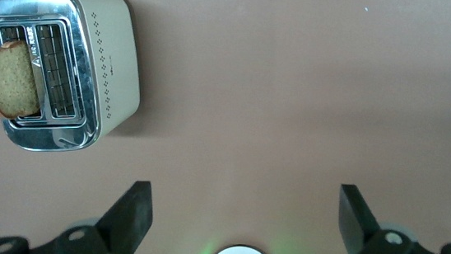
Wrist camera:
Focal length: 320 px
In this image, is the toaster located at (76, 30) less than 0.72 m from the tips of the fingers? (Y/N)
Y
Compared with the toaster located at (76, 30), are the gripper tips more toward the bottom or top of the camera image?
bottom
